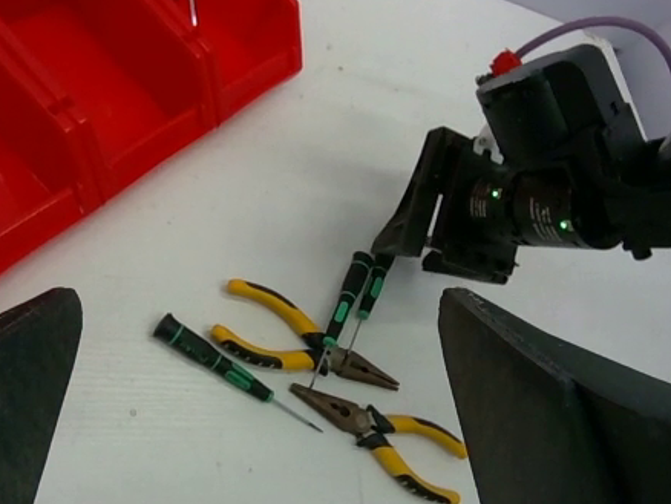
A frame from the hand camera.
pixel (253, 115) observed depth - 53.1 centimeters
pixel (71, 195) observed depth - 37.4 centimeters
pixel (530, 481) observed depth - 10.1 centimeters
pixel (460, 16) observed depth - 76.6 centimeters
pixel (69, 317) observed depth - 13.9 centimeters
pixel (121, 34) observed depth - 44.9 centimeters
